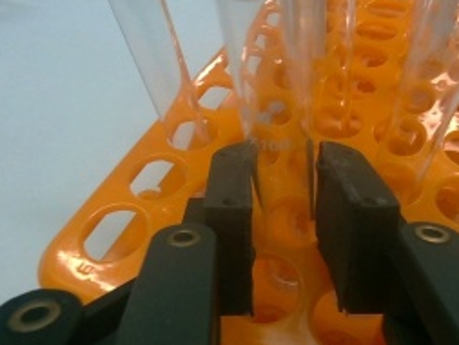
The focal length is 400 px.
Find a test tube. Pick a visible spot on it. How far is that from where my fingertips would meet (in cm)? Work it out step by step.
Where the fingertips would meet: at (286, 204), depth ~ 11.2 cm
Test tube: at (153, 37), depth ~ 10.9 cm
Forward = object depth - fingertip depth = 10.9 - 11.2 = -0.3 cm
Right of the fingertips ~ -3.7 cm
Down from the fingertips ~ -4.6 cm
Straight-line distance = sqrt(forward**2 + right**2 + down**2) = sqrt((-0.3)**2 + (-3.7)**2 + (-4.6)**2) = 5.9 cm
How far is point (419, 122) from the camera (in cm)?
12.5
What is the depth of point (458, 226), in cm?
10.2
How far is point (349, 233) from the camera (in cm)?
7.7
